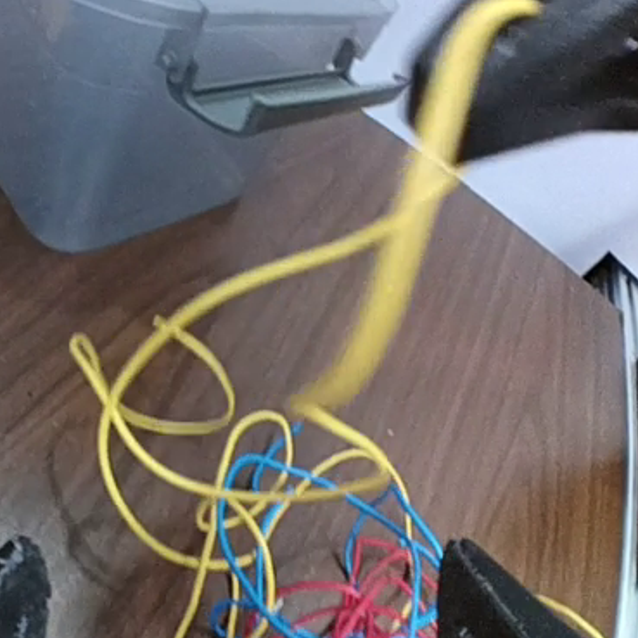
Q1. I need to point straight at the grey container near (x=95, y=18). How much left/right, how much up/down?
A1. 4.1 centimeters left; 9.0 centimeters up

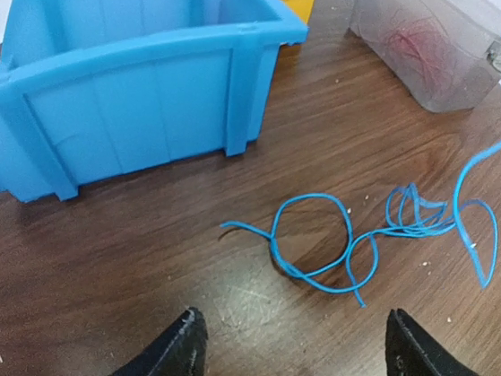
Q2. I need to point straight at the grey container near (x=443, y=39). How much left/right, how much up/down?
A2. 15.5 centimeters right; 10.0 centimeters up

